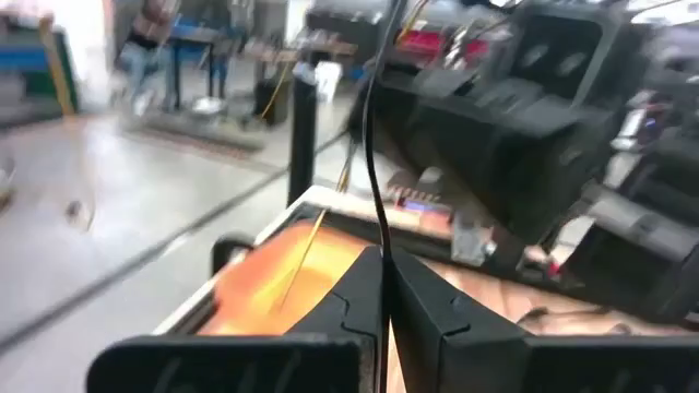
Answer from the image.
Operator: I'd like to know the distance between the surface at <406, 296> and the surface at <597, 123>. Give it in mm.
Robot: I get 109 mm.
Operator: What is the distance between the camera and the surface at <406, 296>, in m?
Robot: I'd say 0.080 m.
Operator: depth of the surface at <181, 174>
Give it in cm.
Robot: The camera is 280.6 cm from the surface at <181, 174>.
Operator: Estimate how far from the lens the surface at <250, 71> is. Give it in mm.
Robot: Somewhere near 4731 mm.
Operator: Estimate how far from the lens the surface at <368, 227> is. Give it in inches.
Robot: Maybe 26.0 in.
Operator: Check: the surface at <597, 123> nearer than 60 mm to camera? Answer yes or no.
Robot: No
